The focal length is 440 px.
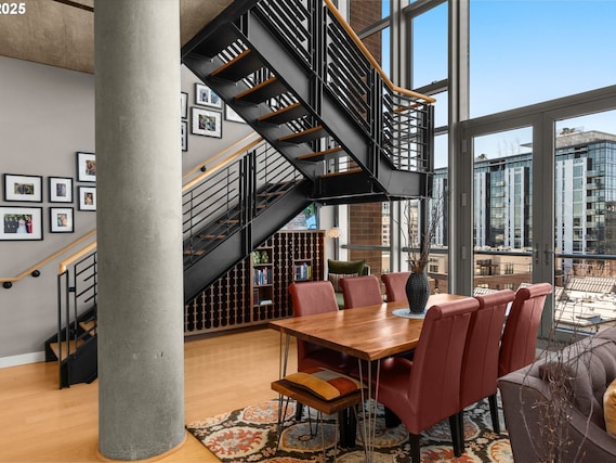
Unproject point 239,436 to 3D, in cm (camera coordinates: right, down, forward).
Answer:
(-46, 139, 302)

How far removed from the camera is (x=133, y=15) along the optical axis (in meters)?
2.74

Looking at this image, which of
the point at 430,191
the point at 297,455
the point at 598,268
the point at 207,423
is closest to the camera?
the point at 297,455

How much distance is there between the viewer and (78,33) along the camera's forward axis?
165 inches

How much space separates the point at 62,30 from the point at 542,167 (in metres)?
4.95

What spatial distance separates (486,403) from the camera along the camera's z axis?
3572 mm

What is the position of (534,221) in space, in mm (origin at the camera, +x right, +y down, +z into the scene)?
(2448, -105, 4698)

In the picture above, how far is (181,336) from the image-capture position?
2.97 metres

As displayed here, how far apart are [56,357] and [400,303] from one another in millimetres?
3694

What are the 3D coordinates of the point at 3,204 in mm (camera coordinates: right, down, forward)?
(-3216, -286, 4782)

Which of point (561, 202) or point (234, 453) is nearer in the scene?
point (234, 453)

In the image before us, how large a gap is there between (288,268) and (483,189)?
3.02 metres

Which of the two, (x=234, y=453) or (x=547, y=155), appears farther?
(x=547, y=155)

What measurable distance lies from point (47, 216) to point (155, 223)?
9.75 feet

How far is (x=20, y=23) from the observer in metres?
4.03

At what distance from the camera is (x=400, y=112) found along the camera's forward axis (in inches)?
202

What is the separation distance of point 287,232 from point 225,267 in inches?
85.2

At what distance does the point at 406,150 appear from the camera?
4.74m

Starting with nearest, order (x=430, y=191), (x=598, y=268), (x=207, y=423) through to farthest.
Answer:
1. (x=207, y=423)
2. (x=598, y=268)
3. (x=430, y=191)

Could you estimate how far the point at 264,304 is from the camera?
21.1 feet

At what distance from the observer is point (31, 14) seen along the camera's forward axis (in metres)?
3.87

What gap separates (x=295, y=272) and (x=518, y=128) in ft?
12.0

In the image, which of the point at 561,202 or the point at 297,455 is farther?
the point at 561,202
